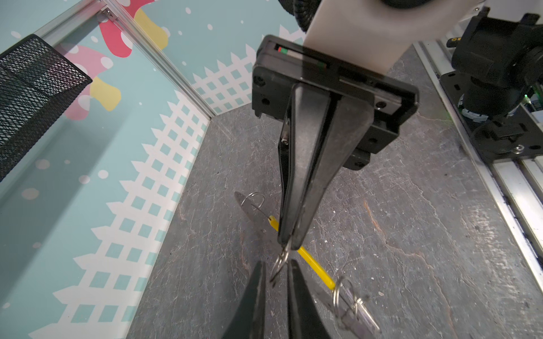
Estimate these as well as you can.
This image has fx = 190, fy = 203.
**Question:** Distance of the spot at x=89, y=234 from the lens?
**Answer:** 444 mm

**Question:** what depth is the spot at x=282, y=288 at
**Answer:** 334 mm

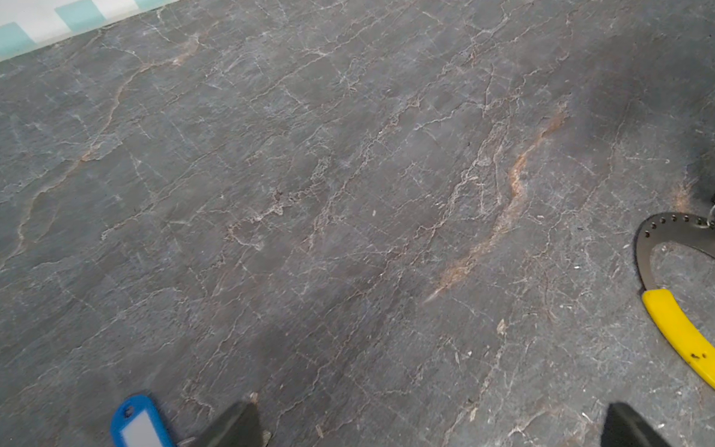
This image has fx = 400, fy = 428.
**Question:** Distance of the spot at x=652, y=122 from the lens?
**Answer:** 268 mm

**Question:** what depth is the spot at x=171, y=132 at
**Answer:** 324 mm

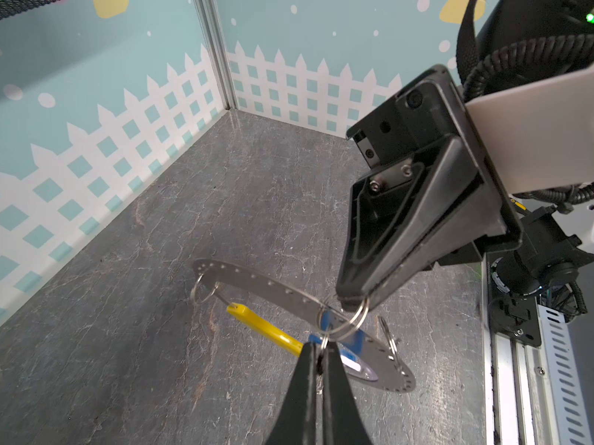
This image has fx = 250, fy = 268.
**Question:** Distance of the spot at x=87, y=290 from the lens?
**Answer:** 453 mm

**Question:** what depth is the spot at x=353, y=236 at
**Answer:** 124 mm

